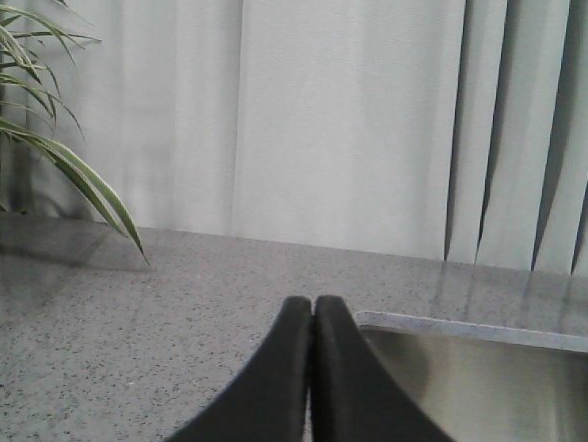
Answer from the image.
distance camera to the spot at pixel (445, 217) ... 65 cm
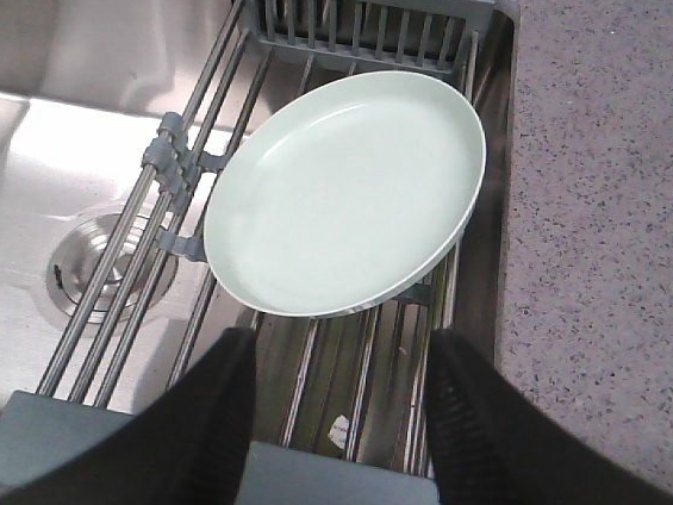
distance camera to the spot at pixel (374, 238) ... 34 cm
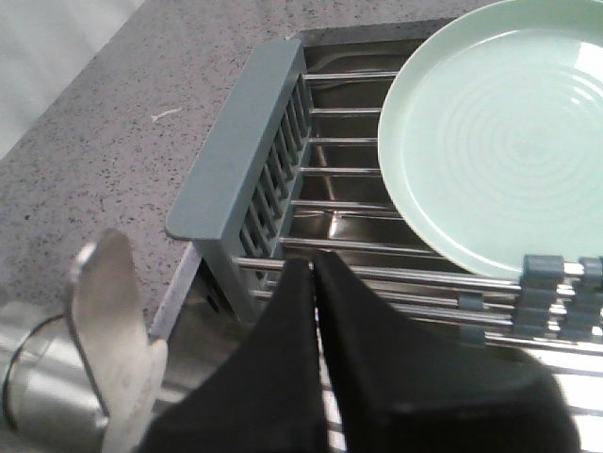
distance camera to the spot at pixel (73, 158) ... 32 cm
